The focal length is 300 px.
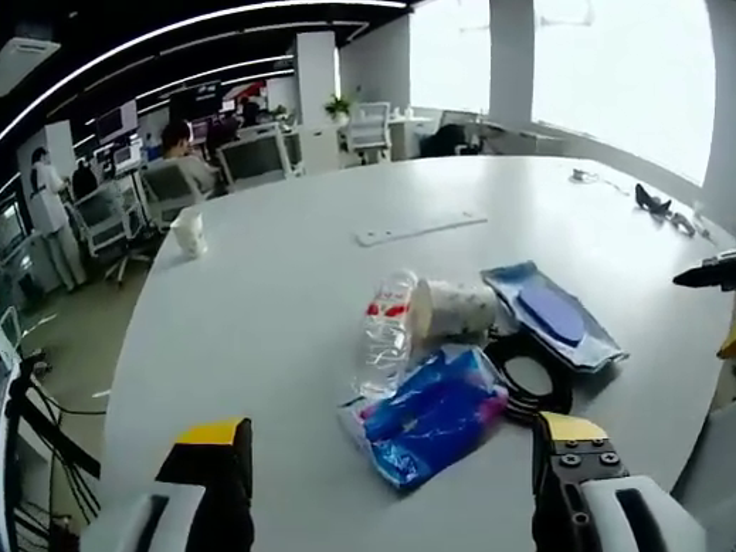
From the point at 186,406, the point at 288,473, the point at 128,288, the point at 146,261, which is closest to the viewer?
the point at 288,473

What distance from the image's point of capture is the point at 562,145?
1.982 m

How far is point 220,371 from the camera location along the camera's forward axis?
1.014ft

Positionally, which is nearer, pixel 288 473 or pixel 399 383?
pixel 288 473

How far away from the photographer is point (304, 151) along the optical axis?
2.834 metres

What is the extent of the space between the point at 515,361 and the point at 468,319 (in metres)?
0.073

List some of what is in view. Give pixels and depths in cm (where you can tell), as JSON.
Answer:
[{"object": "blue packet", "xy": [431, 412], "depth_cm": 23.5}, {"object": "white worktop", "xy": [268, 270], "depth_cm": 48.5}, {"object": "blue pouch", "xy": [552, 315], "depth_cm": 31.6}, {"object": "cup", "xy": [455, 305], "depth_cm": 29.9}, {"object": "crushed bottle", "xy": [389, 329], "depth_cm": 28.1}, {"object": "black cable coil", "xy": [531, 376]}]

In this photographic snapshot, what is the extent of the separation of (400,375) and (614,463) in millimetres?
238

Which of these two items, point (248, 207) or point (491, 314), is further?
point (248, 207)

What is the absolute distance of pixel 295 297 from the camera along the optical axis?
0.418 m

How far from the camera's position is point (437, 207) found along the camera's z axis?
671mm

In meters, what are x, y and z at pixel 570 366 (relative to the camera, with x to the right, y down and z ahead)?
(0.208, 0.091, 0.246)

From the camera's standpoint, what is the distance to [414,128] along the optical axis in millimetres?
3030

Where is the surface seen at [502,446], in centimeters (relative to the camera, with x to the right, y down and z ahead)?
(11.8, 15.0, 21.5)

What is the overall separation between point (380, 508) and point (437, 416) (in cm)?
9.4

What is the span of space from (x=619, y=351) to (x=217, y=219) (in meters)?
0.884

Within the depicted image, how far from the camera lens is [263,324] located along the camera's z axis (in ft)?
1.229

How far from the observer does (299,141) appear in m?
2.777
